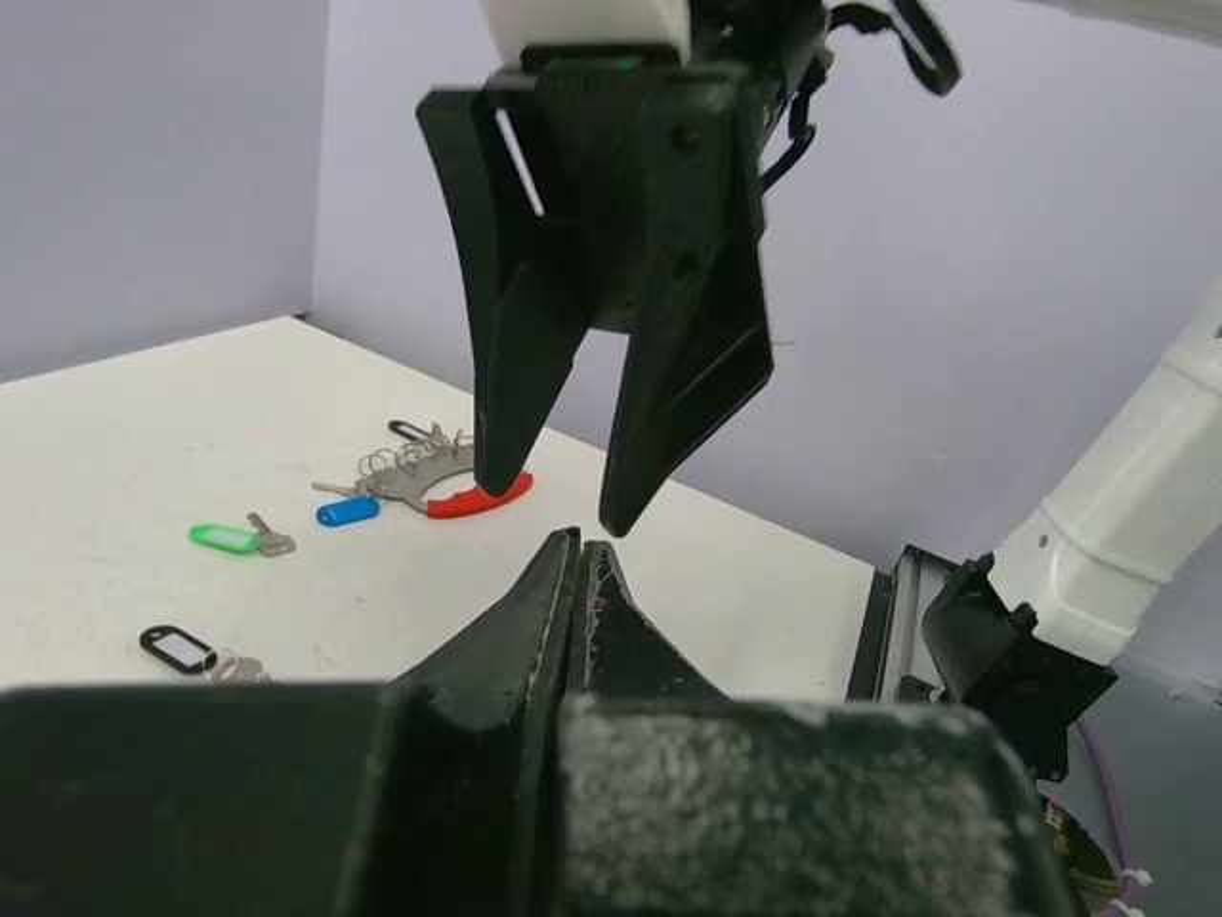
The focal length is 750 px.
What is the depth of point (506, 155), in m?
0.214
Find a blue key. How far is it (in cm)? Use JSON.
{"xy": [354, 511], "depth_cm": 56.9}
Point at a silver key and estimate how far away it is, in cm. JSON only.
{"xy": [273, 545], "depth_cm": 51.5}
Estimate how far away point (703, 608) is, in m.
0.572
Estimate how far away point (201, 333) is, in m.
0.784
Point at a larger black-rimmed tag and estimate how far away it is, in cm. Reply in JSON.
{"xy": [163, 640], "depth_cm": 42.0}
